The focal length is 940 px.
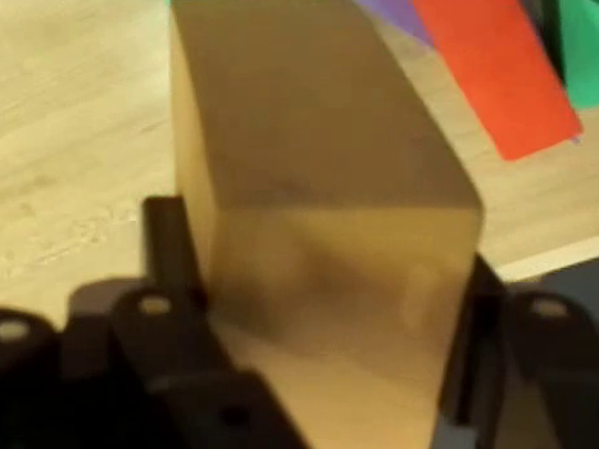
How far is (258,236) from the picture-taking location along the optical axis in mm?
127

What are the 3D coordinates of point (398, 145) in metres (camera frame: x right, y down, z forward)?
(0.014, -0.012, 0.141)

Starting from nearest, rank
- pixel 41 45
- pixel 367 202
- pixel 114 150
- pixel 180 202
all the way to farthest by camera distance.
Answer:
1. pixel 367 202
2. pixel 180 202
3. pixel 41 45
4. pixel 114 150

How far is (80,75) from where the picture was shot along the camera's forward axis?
50.4cm

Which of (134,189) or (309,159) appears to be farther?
(134,189)

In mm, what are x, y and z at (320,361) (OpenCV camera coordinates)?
(2, 19, 138)

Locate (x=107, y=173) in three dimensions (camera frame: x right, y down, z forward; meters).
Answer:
(-0.115, -0.030, 0.552)

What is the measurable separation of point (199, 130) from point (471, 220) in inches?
1.60

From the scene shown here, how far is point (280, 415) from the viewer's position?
99mm

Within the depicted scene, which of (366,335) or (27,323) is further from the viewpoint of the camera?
(366,335)

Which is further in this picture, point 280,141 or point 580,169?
point 580,169

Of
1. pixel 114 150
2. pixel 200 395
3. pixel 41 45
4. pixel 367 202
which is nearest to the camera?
pixel 200 395

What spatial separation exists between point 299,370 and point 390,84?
5.0cm

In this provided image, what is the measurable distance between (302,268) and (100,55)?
1.287ft

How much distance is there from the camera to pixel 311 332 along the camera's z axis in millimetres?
135

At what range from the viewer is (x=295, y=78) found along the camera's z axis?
0.15 metres

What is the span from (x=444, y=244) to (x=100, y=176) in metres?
0.44

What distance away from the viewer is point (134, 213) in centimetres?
57.7

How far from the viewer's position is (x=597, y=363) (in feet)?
0.41

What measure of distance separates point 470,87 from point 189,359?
336 mm

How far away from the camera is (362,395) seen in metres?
0.14

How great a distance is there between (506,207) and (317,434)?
466 mm

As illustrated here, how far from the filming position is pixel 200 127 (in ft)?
0.46
